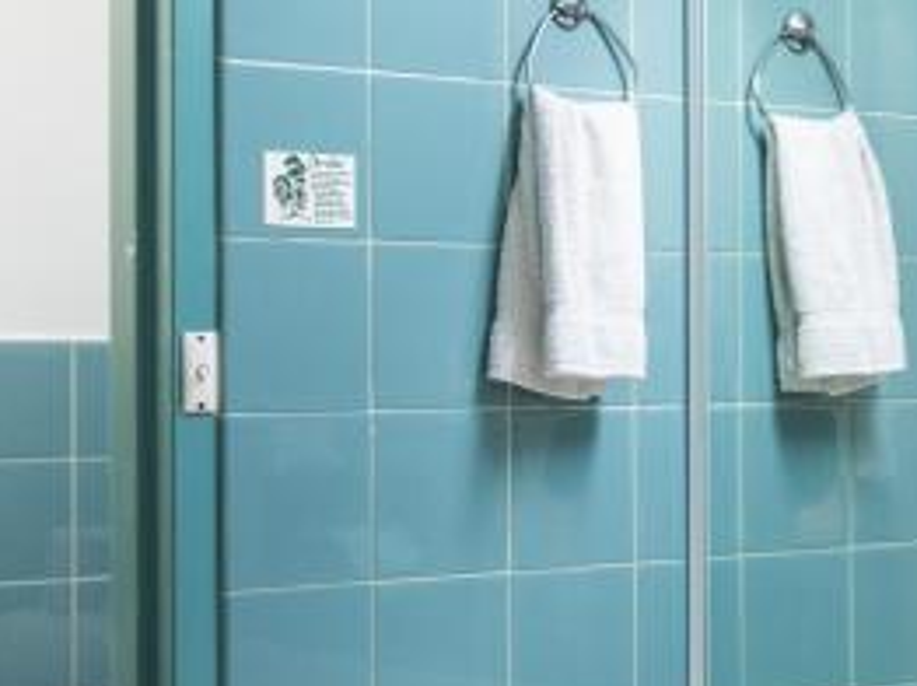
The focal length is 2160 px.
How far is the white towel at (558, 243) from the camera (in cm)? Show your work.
Edge pixels: (595, 98), (564, 398)
Physical size ≈ 29.5 cm
Apparent size = √((595 − 564)² + (398 − 98)²) = 302 px
Depth = focal length × physical size / apparent size = 2160 × 29.5 / 302 = 211.0 cm
